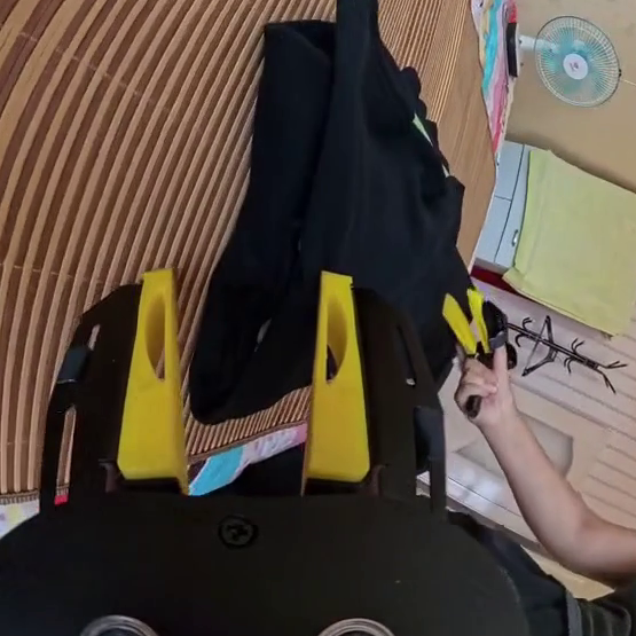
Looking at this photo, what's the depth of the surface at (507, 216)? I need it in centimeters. Somewhere near 205.7 centimeters.
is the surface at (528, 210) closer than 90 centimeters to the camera No.
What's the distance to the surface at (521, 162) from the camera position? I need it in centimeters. Approximately 197.2 centimeters.
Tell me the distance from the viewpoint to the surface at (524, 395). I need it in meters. Looks like 2.358 meters.
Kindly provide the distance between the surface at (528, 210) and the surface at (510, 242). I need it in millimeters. Somewhere around 270 millimeters.
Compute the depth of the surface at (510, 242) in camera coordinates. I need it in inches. 80.8 inches or so.
